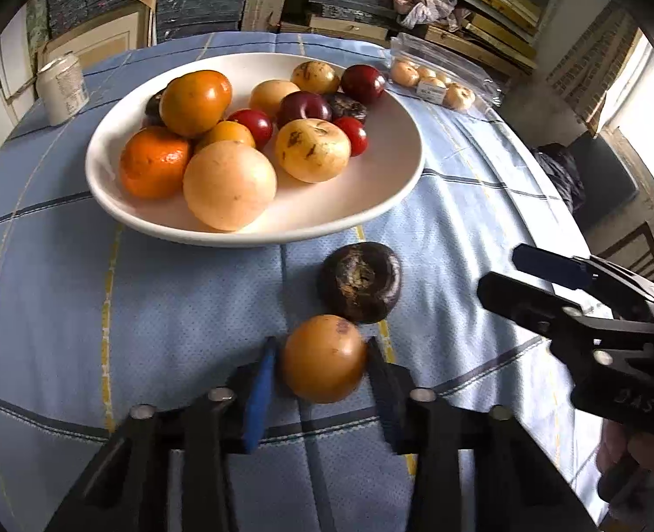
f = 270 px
The image puts the surface at 114,260 at a depth of 0.13 metres.
Looking at the surface at 182,209 and the surface at 215,159, the one further back is the surface at 182,209.
The surface at 420,269 has a depth from the camera of 0.17 metres.
